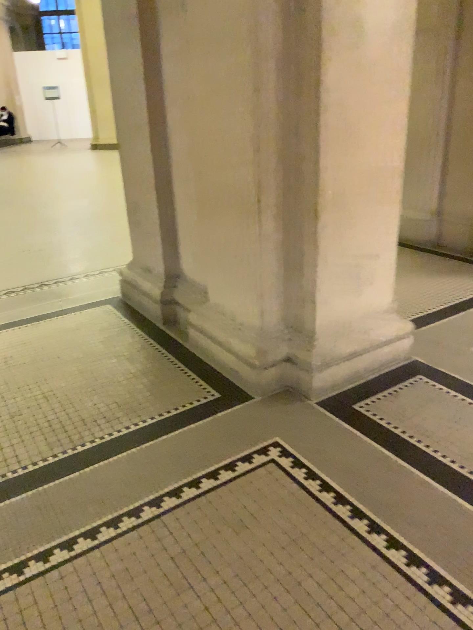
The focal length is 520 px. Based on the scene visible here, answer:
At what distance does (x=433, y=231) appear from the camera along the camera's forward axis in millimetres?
4668

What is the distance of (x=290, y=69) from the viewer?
2135mm

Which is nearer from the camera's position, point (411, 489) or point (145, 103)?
point (411, 489)

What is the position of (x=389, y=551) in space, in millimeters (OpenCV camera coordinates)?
(486, 769, 1646)

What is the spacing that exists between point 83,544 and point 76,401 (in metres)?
0.93

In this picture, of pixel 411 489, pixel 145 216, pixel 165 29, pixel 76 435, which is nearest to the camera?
pixel 411 489

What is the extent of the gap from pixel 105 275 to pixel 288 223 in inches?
93.4

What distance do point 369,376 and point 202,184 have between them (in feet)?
4.29

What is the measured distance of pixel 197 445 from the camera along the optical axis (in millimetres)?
2189

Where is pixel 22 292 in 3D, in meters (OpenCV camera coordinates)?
(-1.65, -0.12, 4.03)

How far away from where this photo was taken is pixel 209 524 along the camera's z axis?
5.82 ft

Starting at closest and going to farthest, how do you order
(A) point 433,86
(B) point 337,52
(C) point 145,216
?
(B) point 337,52 < (C) point 145,216 < (A) point 433,86

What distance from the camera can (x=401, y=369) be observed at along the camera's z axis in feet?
8.93

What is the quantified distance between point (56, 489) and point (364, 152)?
1912 mm

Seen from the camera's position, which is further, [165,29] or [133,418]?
[165,29]

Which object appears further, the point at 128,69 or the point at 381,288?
the point at 128,69

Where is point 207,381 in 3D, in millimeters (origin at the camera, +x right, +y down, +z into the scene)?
(-147, 378, 2682)

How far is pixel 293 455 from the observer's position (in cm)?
209

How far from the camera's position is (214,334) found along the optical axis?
2.79 m

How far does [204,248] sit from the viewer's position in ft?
9.32

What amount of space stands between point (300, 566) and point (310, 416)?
2.74 feet

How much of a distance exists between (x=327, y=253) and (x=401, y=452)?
0.92 m

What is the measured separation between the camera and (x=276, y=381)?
8.34 ft
